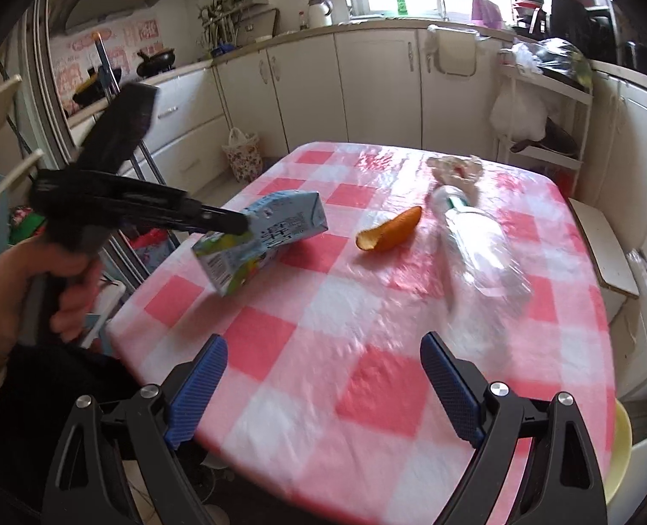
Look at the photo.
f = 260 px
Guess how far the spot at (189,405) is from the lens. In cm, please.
7.3
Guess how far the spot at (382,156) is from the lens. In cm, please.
41.9
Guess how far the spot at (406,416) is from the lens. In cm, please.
13.8
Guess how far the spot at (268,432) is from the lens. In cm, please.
14.0
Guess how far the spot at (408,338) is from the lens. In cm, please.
18.0
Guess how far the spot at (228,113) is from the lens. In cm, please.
132.2
